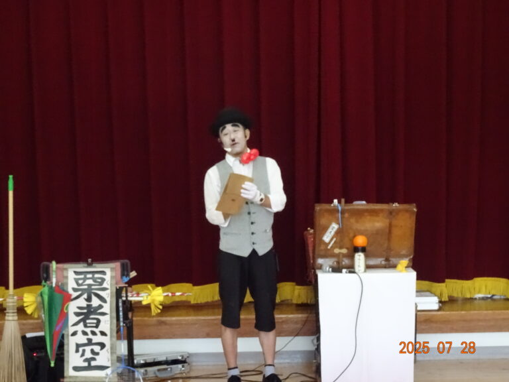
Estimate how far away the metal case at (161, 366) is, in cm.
767.0
